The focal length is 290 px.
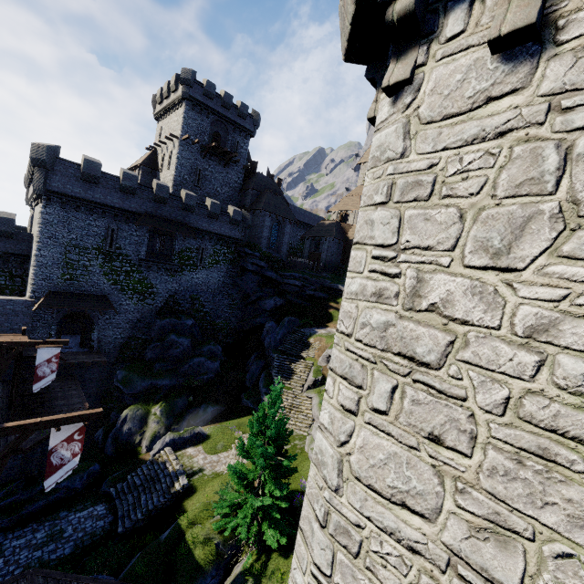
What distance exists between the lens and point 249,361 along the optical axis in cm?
3438

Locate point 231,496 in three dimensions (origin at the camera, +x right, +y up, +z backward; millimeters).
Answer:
(-3054, -10310, -14695)

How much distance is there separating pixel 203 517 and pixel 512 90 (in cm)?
2008

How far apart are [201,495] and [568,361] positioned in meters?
21.7

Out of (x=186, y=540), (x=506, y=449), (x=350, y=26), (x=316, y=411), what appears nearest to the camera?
(x=506, y=449)

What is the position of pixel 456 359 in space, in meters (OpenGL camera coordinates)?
(1.39, -0.57, -2.47)

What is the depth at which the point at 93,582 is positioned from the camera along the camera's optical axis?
1121 centimetres

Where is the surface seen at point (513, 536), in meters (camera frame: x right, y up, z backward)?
(1.60, -1.76, -2.11)

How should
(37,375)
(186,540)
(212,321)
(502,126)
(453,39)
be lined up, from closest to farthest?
(502,126) → (453,39) → (186,540) → (37,375) → (212,321)

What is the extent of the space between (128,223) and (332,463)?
31.6 m

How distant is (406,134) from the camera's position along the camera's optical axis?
298 centimetres

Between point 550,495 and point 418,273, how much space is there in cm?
183

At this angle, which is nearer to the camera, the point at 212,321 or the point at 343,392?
the point at 343,392

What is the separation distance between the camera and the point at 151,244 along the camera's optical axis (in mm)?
31000

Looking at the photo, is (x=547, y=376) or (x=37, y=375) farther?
(x=37, y=375)

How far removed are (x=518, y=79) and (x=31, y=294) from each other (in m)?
33.0

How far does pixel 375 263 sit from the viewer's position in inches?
122

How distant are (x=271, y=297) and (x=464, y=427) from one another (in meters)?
36.4

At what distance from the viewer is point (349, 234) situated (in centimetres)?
4741

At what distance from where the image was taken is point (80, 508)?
18.0m

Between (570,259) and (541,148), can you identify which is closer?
(570,259)

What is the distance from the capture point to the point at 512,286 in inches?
88.3

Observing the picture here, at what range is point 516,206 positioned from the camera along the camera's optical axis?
227cm
